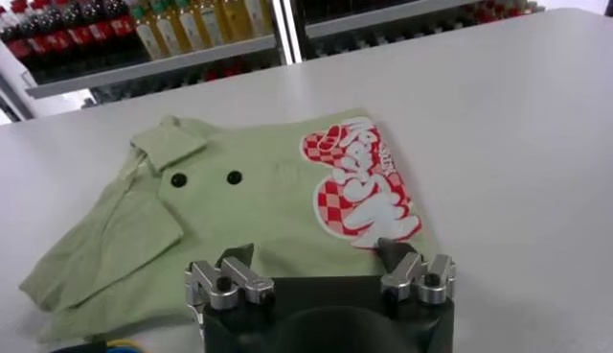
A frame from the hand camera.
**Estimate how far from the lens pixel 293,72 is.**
roughly 53.1 cm

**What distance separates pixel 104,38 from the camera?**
roughly 101.9 cm

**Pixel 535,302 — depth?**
roughly 18.9 cm

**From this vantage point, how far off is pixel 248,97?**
roughly 49.2 cm

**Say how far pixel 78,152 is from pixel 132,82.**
roughly 99.4 cm

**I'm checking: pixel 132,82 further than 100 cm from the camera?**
yes

